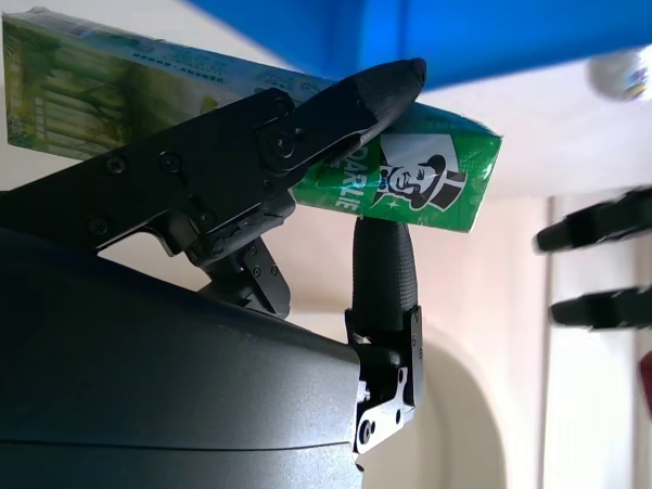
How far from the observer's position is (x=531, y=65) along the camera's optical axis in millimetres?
191

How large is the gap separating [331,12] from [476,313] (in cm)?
75.0

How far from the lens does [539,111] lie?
39.2cm

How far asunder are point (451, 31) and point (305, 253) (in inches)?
21.71

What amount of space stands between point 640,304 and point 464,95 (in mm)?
211

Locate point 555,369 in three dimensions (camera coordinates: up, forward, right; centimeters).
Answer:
(-27.4, 92.5, 50.4)

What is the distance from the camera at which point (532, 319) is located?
0.905 meters

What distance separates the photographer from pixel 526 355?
90.3cm

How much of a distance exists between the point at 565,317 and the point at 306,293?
1.623 ft

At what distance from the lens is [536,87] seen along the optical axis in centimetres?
34.4

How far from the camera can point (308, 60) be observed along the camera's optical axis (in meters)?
0.218

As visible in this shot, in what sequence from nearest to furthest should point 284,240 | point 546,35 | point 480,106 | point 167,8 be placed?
point 546,35
point 167,8
point 480,106
point 284,240

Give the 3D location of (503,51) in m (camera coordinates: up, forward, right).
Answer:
(0.090, 0.195, 0.083)

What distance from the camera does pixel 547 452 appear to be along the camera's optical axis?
36.36 inches

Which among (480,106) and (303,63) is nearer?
(303,63)

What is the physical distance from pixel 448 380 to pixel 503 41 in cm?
69.4

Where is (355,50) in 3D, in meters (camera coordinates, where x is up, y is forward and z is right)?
(0.108, 0.236, 0.016)

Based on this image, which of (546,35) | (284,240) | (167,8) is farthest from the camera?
(284,240)

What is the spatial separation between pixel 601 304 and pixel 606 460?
3.227ft

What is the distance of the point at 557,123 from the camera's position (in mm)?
418

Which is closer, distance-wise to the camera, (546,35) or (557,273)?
(546,35)

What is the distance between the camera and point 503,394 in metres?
0.890

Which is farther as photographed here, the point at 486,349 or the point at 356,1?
the point at 486,349
